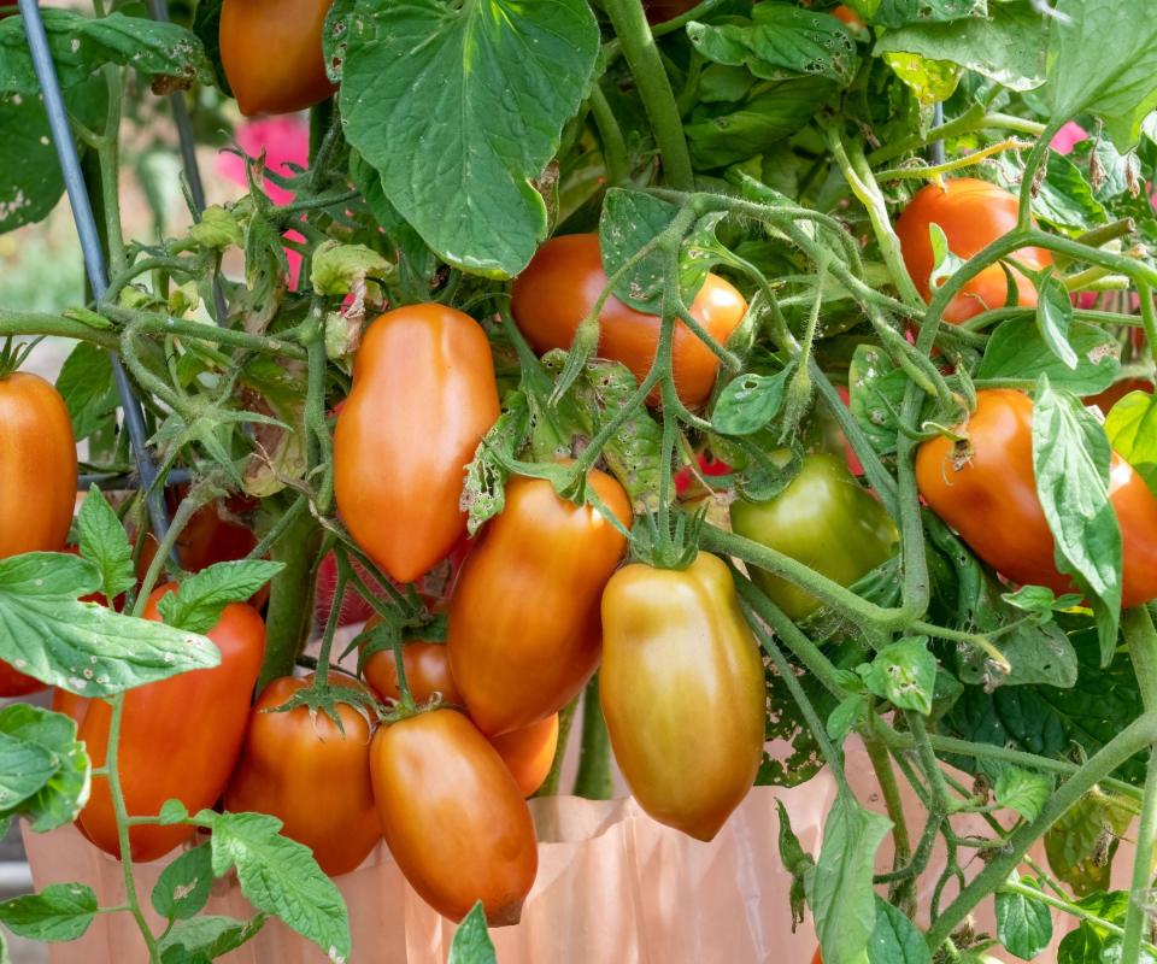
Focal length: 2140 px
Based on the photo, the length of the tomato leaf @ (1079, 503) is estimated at 8.4 cm.
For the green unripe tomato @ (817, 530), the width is 4.7 cm.
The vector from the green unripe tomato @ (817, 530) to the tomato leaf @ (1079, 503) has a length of 10.2 cm.
